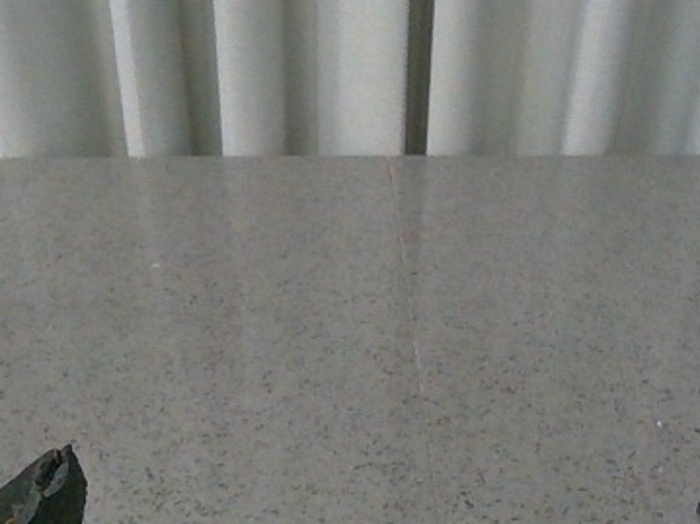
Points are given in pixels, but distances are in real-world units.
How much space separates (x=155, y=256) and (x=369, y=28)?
0.27 meters

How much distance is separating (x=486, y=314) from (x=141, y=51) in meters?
0.38

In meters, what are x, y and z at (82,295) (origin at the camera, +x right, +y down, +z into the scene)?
(-0.160, 0.020, 0.457)

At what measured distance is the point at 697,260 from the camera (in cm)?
51.1

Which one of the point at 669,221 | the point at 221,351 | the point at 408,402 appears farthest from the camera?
the point at 669,221

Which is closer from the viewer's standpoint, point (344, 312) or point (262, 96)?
point (344, 312)

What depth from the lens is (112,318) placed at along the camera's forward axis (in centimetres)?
43.5

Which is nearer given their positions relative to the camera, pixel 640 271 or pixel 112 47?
pixel 640 271

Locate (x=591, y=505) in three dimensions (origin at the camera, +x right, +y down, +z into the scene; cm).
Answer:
(9.8, 9.9, 31.5)

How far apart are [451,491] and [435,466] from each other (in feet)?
0.05

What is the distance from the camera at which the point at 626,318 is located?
0.44m

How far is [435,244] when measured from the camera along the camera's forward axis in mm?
522

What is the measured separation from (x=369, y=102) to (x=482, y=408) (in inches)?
14.49

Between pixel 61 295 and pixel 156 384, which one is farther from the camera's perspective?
pixel 61 295

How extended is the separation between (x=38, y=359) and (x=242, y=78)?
1.113 feet

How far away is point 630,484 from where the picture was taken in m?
0.33

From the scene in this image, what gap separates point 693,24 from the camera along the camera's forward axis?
668mm

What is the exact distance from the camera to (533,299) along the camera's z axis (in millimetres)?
462

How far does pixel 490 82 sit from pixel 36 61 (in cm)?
38.9

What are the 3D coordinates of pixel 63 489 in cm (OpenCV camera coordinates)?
(-3.4, 2.7, 9.1)

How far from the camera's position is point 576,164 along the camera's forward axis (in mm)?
656

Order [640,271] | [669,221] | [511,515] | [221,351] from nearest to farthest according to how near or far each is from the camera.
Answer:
[511,515] → [221,351] → [640,271] → [669,221]

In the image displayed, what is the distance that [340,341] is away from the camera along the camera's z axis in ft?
1.37
